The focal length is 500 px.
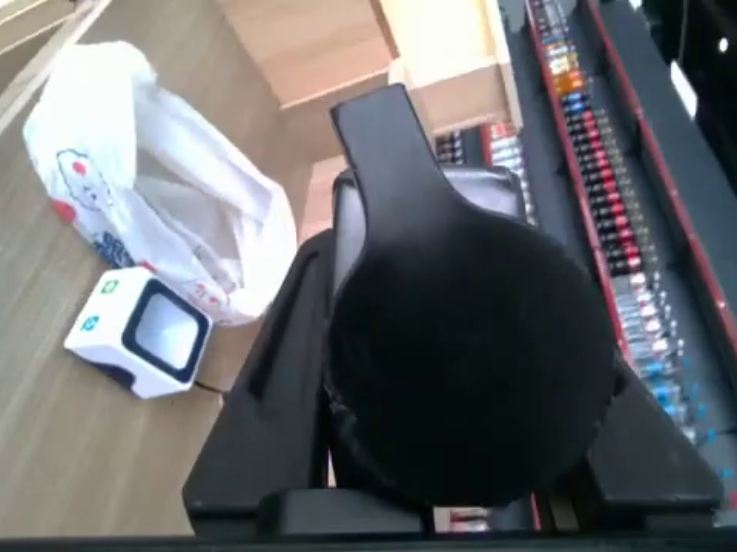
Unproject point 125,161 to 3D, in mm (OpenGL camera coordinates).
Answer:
(-218, 103, -447)

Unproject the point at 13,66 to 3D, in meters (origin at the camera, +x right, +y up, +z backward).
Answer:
(-0.643, 0.380, -0.896)

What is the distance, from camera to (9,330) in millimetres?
421

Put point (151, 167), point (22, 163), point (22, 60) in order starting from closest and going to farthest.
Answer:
point (22, 163), point (151, 167), point (22, 60)

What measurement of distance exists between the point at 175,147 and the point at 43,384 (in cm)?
29.9

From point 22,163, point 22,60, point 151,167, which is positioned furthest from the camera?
point 22,60

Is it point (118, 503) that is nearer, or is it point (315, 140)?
point (118, 503)

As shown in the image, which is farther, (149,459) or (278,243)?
(278,243)

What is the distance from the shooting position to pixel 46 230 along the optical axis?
46.8 centimetres

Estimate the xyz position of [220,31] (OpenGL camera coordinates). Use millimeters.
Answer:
(-244, 405, -819)

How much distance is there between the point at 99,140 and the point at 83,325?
172 mm

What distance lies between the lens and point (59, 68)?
450 millimetres

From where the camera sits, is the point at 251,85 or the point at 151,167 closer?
the point at 151,167

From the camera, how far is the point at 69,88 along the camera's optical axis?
44.5 cm

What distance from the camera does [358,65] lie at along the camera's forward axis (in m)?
0.895

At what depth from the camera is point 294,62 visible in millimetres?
898

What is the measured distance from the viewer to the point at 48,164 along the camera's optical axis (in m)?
0.459

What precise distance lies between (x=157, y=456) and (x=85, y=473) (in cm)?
8.9

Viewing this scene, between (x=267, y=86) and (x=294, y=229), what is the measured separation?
415 millimetres

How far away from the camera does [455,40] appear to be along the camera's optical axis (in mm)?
999

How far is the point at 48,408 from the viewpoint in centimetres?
43.9

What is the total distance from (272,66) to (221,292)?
526 millimetres

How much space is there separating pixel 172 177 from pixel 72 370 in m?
0.261
